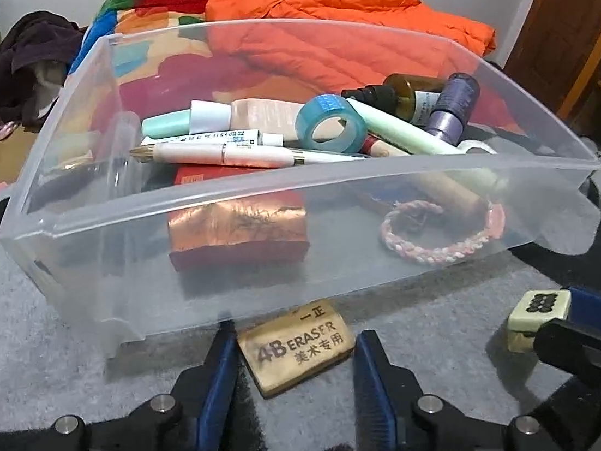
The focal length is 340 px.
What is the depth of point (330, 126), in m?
0.18
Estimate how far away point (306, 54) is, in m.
0.19
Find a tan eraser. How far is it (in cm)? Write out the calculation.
Position in the image: (298, 356)
Opposite edges: (249, 367), (345, 321)
Apparent size = sqrt((345 - 249)^2 + (367 - 321)^2) = 106 px
True size ≈ 4.0 cm
Depth = focal length * true size / apparent size = 340 * 4.0 / 106 = 12.8 cm
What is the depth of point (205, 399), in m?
0.08
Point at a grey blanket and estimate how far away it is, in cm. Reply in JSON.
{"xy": [25, 351], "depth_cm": 10.6}
